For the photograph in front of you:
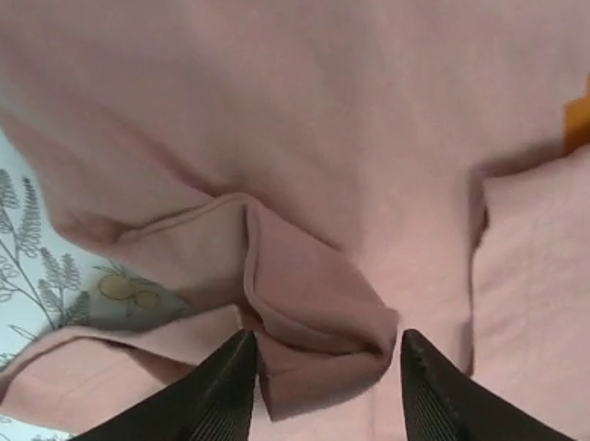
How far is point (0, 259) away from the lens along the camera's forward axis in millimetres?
179

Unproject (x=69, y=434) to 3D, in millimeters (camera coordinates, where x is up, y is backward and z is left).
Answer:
(-87, -241, 92)

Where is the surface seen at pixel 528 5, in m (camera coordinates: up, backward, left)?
(0.051, -0.140, -0.055)

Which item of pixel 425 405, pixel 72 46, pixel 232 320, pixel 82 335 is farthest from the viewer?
pixel 82 335

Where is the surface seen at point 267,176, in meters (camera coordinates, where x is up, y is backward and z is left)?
(0.012, -0.168, 0.007)

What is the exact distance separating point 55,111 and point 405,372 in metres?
0.103

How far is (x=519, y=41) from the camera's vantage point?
146 mm

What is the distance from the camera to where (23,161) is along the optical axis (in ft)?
0.520

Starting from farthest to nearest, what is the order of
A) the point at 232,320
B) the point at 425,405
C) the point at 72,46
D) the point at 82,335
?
the point at 82,335, the point at 232,320, the point at 72,46, the point at 425,405

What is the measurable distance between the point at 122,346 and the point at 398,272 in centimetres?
9.6

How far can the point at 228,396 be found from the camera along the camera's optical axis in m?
0.107

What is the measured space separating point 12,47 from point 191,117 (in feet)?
0.137

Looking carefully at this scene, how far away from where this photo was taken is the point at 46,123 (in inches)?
5.84

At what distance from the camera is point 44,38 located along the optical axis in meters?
0.138

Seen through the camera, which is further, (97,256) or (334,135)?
(97,256)

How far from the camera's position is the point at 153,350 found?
192 mm

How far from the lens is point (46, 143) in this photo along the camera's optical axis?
0.152 metres

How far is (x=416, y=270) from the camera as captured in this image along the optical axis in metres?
0.195

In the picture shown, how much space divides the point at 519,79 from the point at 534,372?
129 mm

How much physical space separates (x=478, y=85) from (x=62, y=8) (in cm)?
9.9

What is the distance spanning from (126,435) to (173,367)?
0.122 meters

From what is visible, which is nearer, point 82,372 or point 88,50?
point 88,50

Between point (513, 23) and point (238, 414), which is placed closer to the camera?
point (238, 414)
